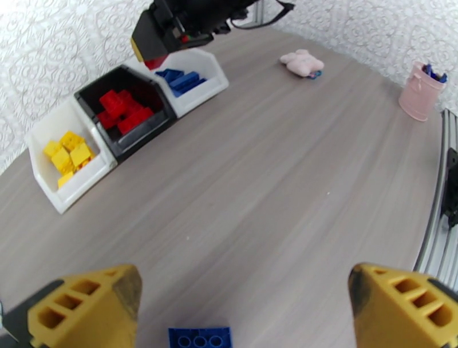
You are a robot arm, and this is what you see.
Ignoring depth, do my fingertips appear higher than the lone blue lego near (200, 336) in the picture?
yes
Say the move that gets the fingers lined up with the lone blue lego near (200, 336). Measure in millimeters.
left by 43 mm / down by 154 mm
